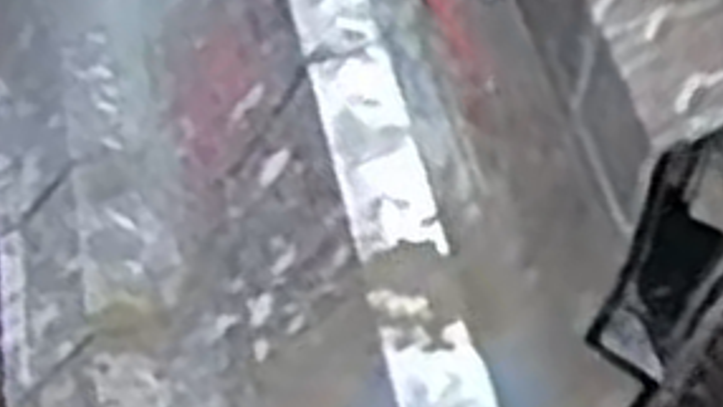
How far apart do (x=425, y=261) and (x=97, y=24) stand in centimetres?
60.9

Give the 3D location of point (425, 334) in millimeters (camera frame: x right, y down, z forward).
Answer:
(39, 80, 1144)

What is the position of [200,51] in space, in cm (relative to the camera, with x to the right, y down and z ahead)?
(-12.9, -12.2, 150.6)

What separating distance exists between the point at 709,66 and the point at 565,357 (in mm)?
237

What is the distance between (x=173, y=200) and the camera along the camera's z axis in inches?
59.98

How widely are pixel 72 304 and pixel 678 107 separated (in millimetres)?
770

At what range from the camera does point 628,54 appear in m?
0.895

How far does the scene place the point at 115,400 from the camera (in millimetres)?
1435

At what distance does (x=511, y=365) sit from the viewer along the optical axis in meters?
1.091

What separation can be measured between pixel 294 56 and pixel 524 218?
0.935ft

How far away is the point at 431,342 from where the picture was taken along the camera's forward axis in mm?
1137

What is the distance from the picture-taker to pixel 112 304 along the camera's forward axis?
1.486 metres

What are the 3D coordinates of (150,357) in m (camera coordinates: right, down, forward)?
(-0.163, 0.119, 1.444)

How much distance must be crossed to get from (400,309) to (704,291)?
0.193 metres

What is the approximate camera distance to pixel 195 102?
1512 millimetres

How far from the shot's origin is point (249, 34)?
1410mm

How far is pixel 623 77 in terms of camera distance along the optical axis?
893 millimetres
